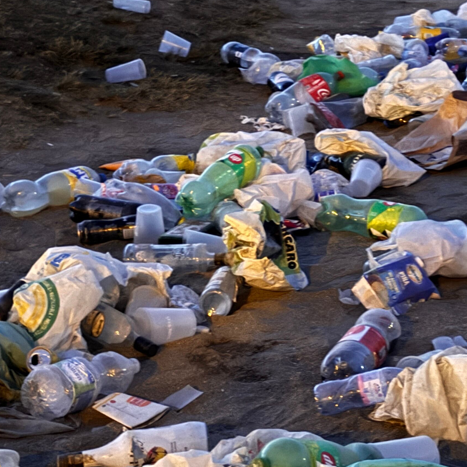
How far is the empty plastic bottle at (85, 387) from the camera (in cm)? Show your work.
Edge pixels: (21, 399), (139, 367)
Real span ≈ 32.0 cm
Apparent span = √((139 − 21)² + (399 − 367)²) = 122 px
Focal length ≈ 960 px
Distance = focal length × real span / apparent span = 960 × 32.0 / 122 = 251.8 cm
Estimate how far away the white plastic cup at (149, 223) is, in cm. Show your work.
Edge pixels: (149, 203), (149, 244)
Real span ≈ 14.7 cm
Apparent span = 244 − 203 = 41 px
Distance = focal length × real span / apparent span = 960 × 14.7 / 41 = 344.2 cm
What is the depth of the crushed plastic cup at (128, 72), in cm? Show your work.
Edge pixels: (106, 80), (145, 67)
Real span ≈ 23.2 cm
Apparent span = √((145 − 106)² + (80 − 67)²) = 41 px
Distance = focal length × real span / apparent span = 960 × 23.2 / 41 = 543.2 cm
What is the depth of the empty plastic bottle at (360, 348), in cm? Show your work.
Edge pixels: (390, 310), (329, 380)
Real span ≈ 25.7 cm
Apparent span = √((390 − 329)² + (380 − 310)²) = 93 px
Distance = focal length × real span / apparent span = 960 × 25.7 / 93 = 265.3 cm
